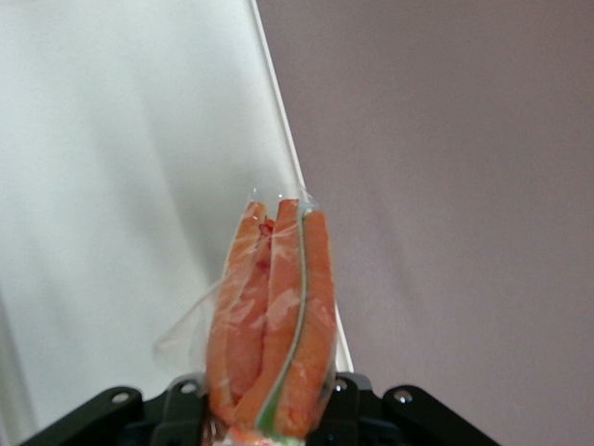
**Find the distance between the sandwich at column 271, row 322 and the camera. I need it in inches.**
4.6 inches

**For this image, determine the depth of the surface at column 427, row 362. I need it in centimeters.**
29.2 centimeters

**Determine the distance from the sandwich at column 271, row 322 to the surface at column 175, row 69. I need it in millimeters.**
245 millimeters

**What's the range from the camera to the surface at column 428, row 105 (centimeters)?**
29.1 centimeters

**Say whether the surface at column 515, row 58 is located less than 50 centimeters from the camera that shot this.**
yes

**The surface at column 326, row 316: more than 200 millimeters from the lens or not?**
no

